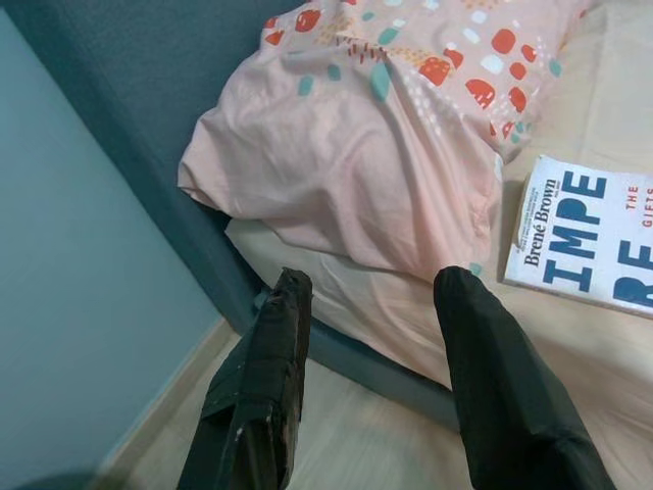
distance camera to the book located at [592, 231] (cm) = 40.1
distance camera to point [621, 382] (cm) = 35.5
distance camera to point [373, 182] (cm) = 38.4
distance camera to the pillow located at [366, 153] (cm) = 38.3
distance camera to point [338, 135] (cm) = 39.2
